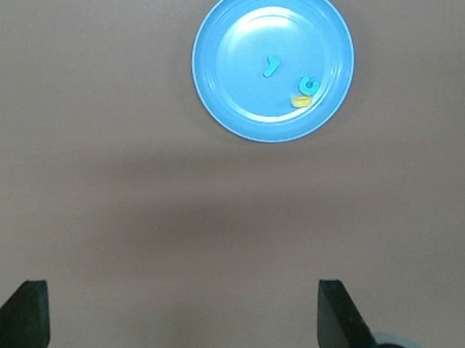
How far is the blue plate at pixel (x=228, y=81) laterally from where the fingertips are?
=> 1.1 in to the right.
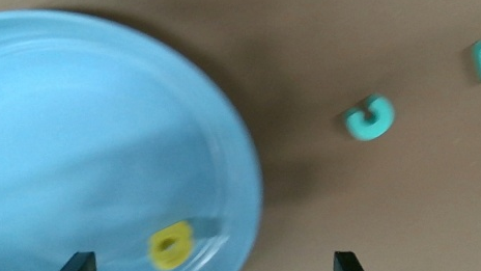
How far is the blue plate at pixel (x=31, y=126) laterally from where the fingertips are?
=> 3.8 in to the left.
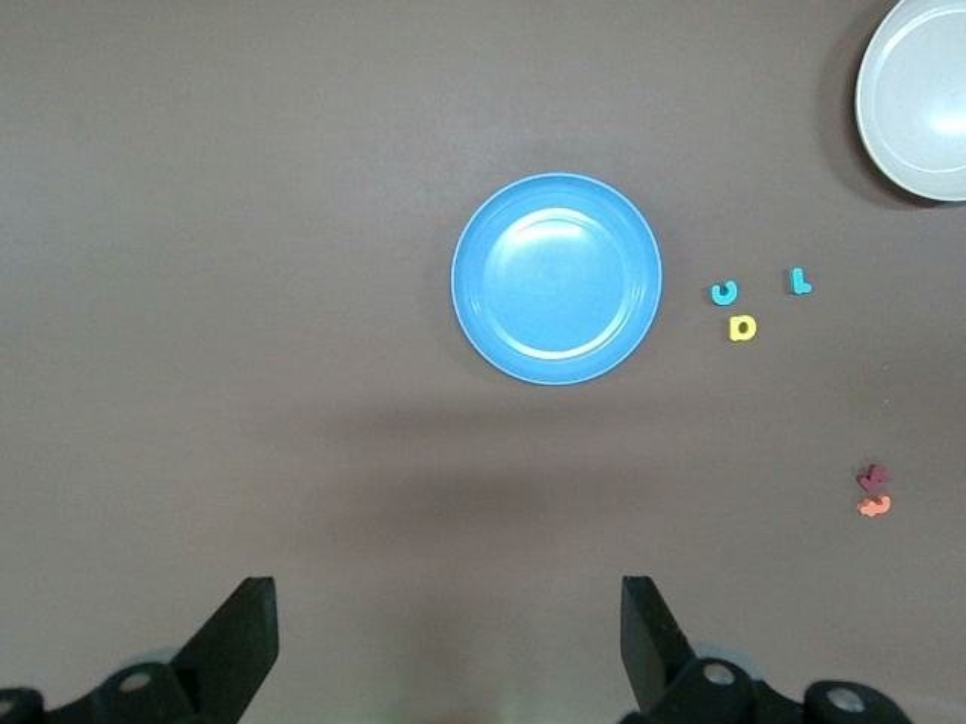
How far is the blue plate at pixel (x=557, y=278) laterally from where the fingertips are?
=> 3.0 in to the right.
